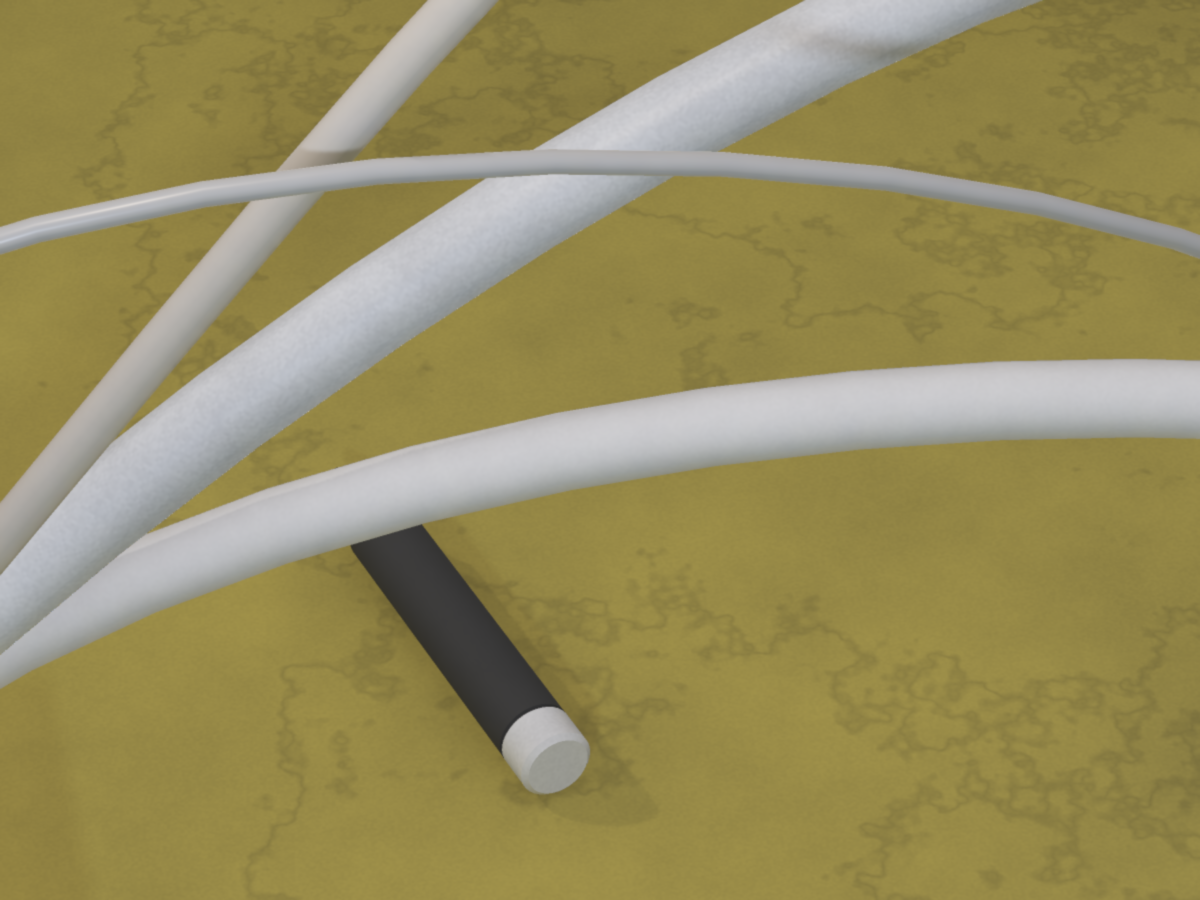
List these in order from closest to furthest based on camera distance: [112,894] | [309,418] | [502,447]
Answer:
[502,447], [112,894], [309,418]

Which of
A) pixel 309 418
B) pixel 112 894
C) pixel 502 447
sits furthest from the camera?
pixel 309 418

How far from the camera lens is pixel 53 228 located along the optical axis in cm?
44.7

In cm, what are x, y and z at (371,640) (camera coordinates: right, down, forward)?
(-4.4, 3.7, 71.9)

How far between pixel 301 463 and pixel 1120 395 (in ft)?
0.840

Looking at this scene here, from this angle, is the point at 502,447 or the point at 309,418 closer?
the point at 502,447

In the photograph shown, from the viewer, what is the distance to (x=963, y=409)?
545 millimetres

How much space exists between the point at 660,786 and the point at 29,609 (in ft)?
0.561

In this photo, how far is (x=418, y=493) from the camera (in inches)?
21.63

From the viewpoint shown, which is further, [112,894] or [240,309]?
[240,309]

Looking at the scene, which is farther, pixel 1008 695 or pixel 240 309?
pixel 240 309

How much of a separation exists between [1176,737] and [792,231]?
17.8cm

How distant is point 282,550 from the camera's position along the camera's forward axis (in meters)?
0.554

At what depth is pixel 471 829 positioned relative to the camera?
678 mm

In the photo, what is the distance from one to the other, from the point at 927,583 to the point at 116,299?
0.637ft

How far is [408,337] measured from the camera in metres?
0.541

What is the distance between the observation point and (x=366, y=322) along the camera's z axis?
53.7 cm

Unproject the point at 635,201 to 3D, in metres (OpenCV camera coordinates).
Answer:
(0.008, -0.056, 0.836)

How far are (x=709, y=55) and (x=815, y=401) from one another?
0.172ft

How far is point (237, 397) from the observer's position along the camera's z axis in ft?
1.768

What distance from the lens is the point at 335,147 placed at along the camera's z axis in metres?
0.459

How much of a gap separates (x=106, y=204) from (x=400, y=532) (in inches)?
10.98

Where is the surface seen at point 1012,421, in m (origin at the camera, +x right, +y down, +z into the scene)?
(0.060, -0.004, 0.546)
